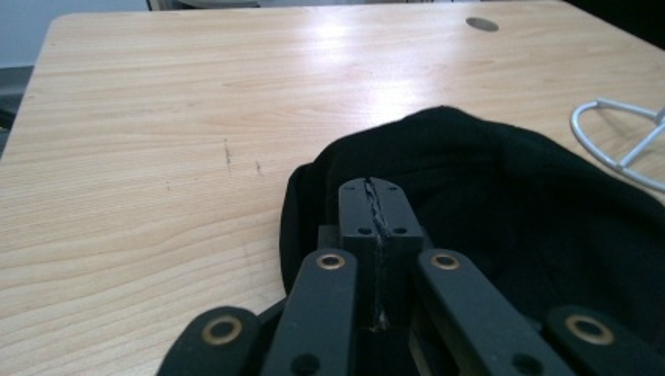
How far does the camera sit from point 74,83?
0.302 m

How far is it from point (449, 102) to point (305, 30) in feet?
0.668

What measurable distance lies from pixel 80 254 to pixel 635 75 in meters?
0.614

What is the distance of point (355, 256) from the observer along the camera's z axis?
0.081 meters

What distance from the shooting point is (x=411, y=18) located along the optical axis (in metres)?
0.489

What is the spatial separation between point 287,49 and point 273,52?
0.058 feet

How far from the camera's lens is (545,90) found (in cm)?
38.6

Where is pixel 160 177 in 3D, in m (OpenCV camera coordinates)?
(-0.121, -0.007, 0.239)

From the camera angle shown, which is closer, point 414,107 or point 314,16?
point 414,107

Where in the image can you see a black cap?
(508, 180)

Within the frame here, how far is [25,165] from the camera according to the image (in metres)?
0.234

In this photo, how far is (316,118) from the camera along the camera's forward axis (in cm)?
30.4

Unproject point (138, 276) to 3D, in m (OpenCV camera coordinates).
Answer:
(-0.108, 0.049, 0.189)

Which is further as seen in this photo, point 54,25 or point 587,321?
point 54,25

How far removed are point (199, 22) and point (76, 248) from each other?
0.317m

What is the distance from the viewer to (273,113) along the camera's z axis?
0.992 ft

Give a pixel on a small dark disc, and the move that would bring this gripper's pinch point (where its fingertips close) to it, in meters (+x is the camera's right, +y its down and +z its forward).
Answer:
[480, 24], offset (0.209, -0.251, 0.387)

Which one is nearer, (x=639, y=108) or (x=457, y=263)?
(x=457, y=263)

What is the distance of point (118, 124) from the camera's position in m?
0.271
